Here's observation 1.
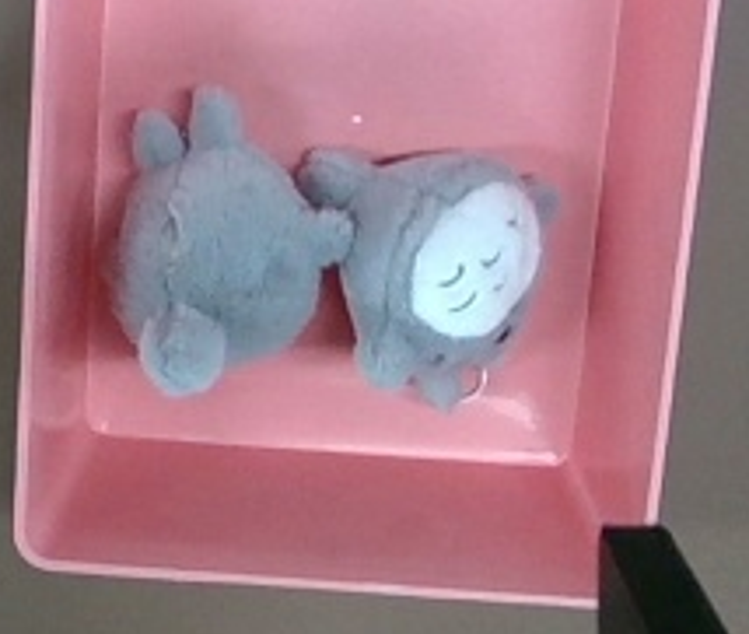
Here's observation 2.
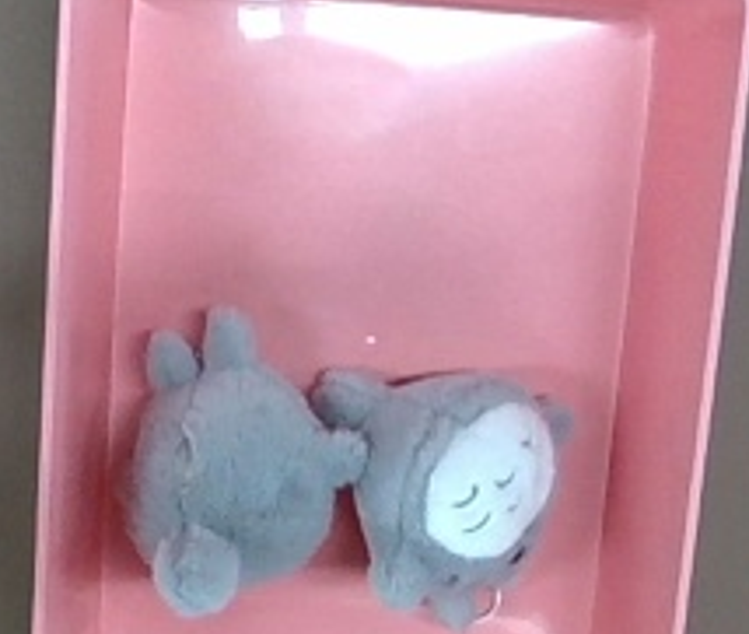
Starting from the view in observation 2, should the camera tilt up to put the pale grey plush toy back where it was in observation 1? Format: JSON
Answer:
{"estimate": "no"}
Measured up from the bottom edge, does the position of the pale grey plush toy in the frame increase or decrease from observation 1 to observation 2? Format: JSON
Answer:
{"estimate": "decrease"}
